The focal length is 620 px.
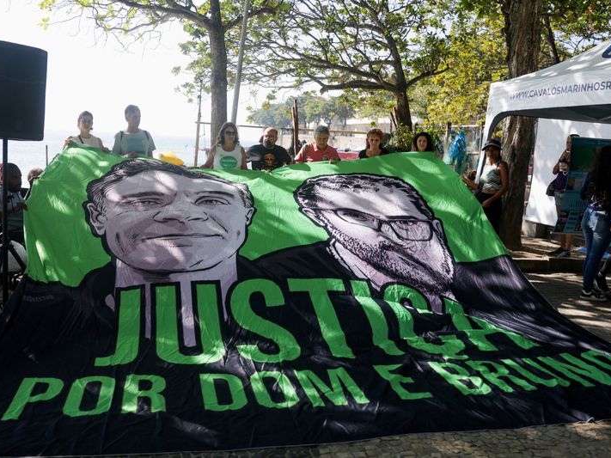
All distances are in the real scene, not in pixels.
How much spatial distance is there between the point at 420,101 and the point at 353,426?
60.0 metres

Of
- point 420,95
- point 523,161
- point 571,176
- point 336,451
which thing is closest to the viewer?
point 336,451

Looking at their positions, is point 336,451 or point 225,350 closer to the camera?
point 336,451

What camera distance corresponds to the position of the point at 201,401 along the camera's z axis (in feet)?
11.2

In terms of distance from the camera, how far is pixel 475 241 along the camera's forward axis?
5.38m

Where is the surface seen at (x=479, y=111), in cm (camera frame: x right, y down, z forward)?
(785, -532, 2792)

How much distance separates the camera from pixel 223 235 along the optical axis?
483cm

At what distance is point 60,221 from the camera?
4.67 m

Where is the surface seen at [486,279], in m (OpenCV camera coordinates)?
(1.49, 0.42, 5.09)

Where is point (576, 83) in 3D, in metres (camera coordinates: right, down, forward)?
(2.69, -1.44, 6.14)

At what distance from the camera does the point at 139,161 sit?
5304 mm

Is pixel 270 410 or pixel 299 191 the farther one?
pixel 299 191

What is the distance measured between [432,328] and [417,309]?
201mm

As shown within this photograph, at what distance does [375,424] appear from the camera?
10.8ft

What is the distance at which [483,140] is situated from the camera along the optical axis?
7769 millimetres

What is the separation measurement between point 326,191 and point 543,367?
2.30 metres

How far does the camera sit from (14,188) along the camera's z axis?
18.8 ft

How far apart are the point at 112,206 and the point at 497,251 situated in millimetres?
3231

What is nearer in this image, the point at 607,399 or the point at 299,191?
the point at 607,399

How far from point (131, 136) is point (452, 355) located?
4.18 m

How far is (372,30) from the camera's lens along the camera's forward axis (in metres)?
18.0

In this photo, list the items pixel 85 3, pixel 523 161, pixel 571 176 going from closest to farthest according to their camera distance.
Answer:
pixel 571 176 < pixel 523 161 < pixel 85 3

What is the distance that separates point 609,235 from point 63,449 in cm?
557
